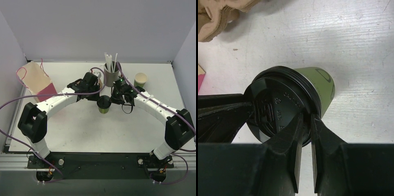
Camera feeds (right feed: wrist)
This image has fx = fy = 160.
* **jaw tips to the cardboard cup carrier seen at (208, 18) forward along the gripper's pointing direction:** 21 centimetres
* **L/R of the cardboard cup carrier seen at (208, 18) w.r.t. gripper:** left
